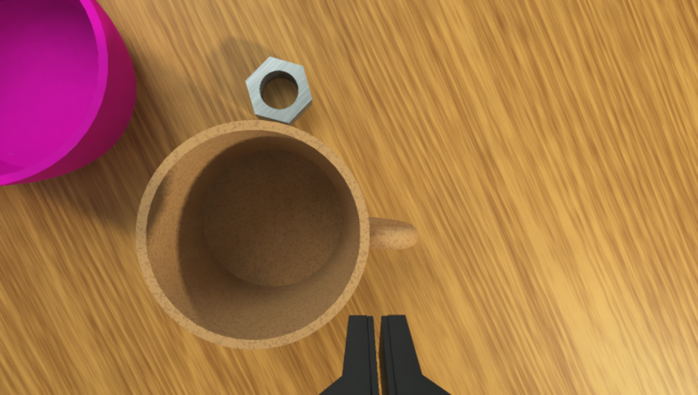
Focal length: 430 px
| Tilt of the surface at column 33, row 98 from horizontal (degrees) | 0 |
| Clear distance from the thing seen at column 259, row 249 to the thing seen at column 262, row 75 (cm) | 1 |
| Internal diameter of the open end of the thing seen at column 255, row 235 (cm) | 8 |
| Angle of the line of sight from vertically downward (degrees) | 6 |
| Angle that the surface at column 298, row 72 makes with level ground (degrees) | 1 |
